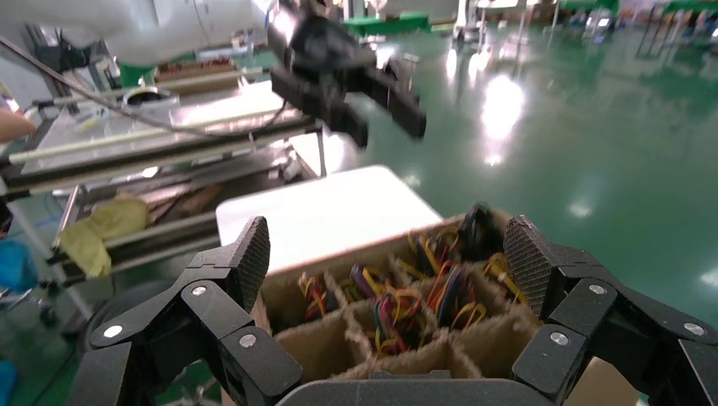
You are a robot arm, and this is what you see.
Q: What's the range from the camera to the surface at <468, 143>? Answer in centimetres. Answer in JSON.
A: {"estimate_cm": 274.8}
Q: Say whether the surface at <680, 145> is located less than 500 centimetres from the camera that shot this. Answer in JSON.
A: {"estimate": true}
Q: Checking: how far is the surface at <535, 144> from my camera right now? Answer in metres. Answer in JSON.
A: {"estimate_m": 2.668}
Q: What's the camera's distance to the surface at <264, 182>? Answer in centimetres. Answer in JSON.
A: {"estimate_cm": 174.2}
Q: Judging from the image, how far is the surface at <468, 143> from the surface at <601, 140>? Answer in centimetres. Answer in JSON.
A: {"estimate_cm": 94.9}
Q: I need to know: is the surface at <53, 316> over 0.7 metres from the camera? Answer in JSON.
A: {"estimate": true}
